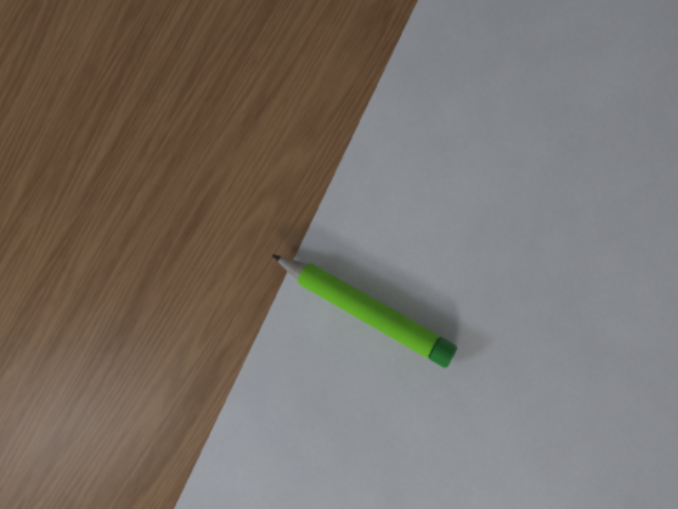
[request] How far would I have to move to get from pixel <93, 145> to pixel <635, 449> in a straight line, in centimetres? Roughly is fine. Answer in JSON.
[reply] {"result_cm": 27}
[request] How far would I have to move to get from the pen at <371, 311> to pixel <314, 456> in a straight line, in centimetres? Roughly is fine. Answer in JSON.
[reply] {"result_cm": 7}
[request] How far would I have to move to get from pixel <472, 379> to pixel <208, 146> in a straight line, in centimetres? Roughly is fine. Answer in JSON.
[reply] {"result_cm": 15}
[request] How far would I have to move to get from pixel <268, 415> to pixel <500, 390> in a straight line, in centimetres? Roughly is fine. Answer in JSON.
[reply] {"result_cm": 10}
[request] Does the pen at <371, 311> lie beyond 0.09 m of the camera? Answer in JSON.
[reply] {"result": true}
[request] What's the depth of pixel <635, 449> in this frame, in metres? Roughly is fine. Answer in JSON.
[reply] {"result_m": 0.19}
